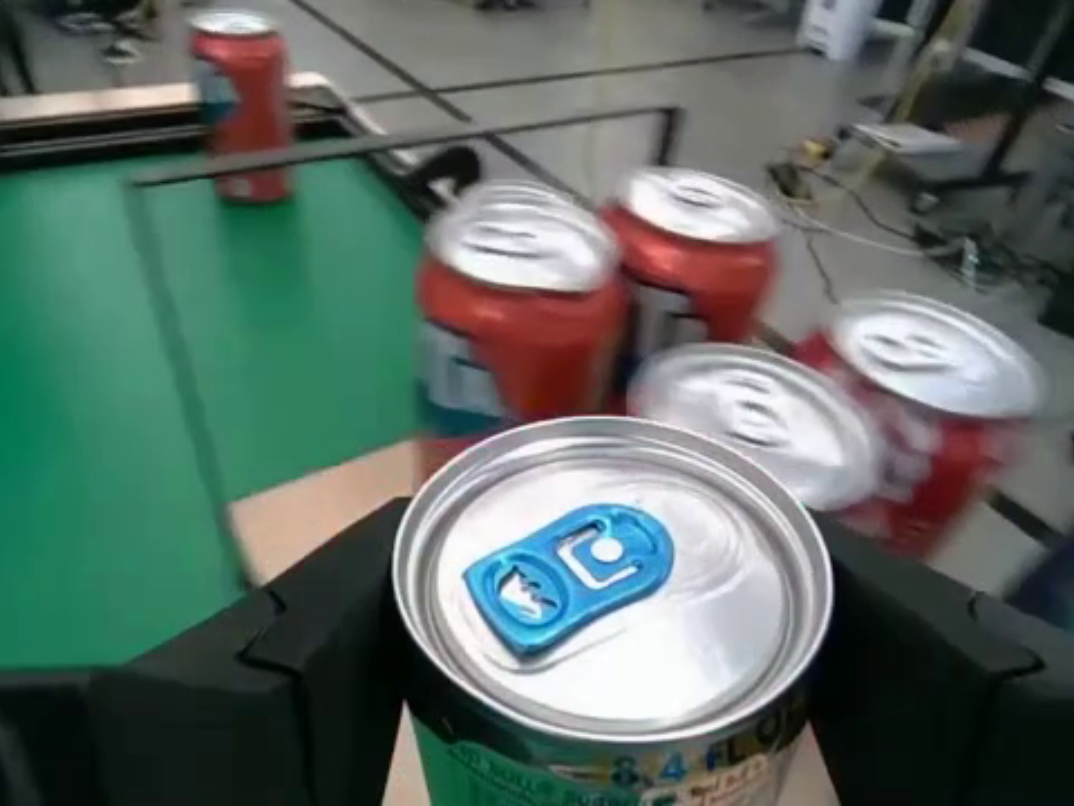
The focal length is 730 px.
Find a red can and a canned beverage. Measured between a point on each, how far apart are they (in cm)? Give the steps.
Red can: at (522, 287), depth ≈ 19.8 cm
Canned beverage: at (945, 379), depth ≈ 18.6 cm
Gap in the image plane ≈ 11.2 cm
Depth gap = 19.8 - 18.6 = 1.2 cm
Straight-line distance = sqrt(gap in the image plane^2 + depth gap^2) = sqrt(11.2^2 + 1.2^2) = 11.3 cm
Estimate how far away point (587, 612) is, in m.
0.080
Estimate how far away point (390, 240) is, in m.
0.541
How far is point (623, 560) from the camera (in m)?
0.086
